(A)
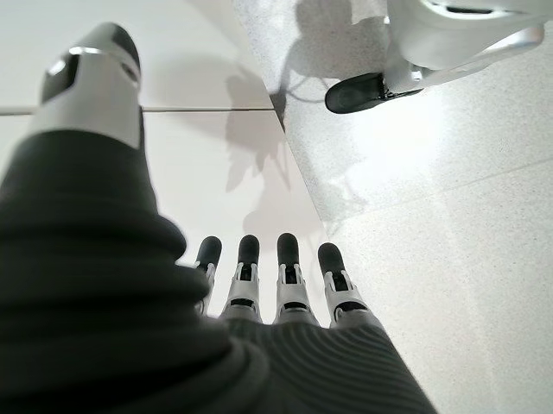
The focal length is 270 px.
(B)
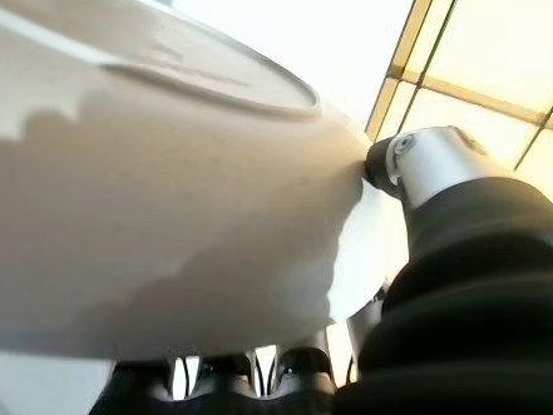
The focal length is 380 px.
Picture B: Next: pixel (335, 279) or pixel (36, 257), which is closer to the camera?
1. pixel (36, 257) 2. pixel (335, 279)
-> 1. pixel (36, 257)
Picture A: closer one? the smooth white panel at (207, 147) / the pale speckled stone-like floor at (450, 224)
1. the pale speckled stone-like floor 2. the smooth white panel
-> 2. the smooth white panel
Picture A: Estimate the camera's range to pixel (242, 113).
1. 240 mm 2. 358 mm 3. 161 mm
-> 2. 358 mm
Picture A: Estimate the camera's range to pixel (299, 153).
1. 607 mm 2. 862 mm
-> 1. 607 mm
